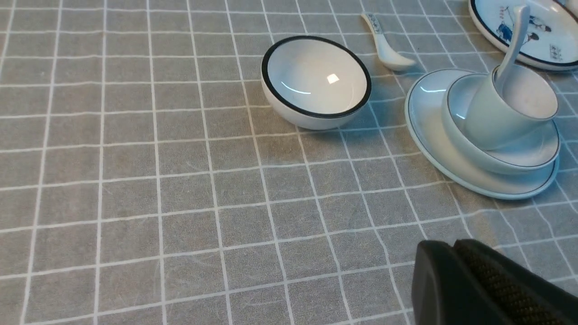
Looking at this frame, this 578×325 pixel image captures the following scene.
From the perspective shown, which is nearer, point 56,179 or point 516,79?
point 56,179

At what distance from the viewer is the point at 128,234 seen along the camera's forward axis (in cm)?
34.3

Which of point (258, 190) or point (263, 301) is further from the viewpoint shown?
point (258, 190)

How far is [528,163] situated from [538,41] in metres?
0.287

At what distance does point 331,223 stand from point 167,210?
0.150 metres

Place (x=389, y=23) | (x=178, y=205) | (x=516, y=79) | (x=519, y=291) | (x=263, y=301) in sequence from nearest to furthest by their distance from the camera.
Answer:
(x=519, y=291), (x=263, y=301), (x=178, y=205), (x=516, y=79), (x=389, y=23)

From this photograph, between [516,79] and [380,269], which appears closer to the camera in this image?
[380,269]

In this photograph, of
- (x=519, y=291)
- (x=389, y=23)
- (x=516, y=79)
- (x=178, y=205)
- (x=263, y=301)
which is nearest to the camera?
(x=519, y=291)

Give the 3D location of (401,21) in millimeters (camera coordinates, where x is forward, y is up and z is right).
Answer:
(580, 207, 158)

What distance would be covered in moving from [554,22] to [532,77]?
304 mm

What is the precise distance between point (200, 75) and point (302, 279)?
0.251 meters

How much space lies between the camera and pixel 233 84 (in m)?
0.457

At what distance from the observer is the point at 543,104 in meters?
0.412

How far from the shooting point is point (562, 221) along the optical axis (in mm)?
438

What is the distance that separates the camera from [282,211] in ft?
1.253

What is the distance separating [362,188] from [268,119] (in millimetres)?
124

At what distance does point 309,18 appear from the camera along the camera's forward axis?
1.785 ft

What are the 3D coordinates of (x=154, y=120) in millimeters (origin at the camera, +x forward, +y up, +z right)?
(410, 47, -137)

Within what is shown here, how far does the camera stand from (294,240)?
1.207 ft

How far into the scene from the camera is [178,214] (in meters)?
0.361

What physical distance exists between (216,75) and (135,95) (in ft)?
0.294

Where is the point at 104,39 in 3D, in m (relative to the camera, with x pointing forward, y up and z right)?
(0.455, 0.142, -0.206)

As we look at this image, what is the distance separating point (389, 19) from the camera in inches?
22.69
